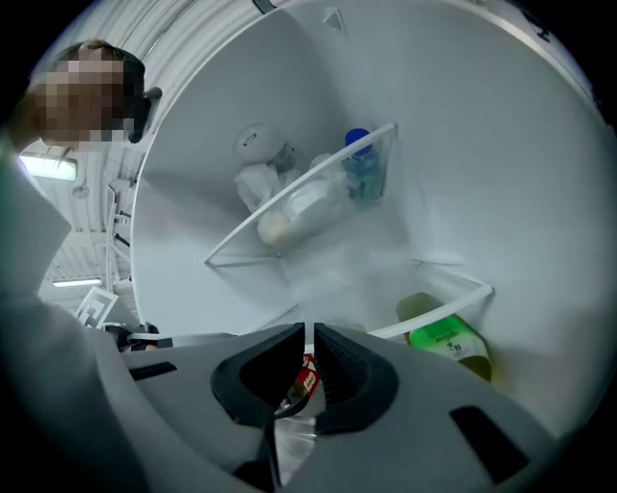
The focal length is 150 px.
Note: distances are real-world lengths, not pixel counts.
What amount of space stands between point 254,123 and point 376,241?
0.421 meters

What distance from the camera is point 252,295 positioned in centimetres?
35.9

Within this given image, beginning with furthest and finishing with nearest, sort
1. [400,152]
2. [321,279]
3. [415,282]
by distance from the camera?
[321,279]
[415,282]
[400,152]

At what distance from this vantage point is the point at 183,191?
0.968 ft

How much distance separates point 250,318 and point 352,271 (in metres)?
0.306

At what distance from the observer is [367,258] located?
1.324 feet

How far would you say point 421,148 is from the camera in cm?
11.8

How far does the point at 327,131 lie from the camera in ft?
1.073

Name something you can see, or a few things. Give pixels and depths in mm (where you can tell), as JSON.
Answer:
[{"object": "blue-capped bottle", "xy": [362, 164], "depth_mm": 220}, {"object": "green bottle", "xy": [445, 345]}]

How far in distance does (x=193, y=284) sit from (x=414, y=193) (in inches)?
16.82

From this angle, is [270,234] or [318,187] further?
[270,234]

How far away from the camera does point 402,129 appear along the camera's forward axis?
126mm

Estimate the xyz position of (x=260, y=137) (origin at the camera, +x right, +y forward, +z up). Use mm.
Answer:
(-107, 277, 254)

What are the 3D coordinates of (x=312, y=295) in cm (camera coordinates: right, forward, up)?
(1.6, 47.2, -15.3)

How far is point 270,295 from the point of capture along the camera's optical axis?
0.414 meters

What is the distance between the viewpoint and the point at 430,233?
0.199 m

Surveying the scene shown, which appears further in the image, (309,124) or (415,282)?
(415,282)

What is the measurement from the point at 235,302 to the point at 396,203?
42.6 centimetres
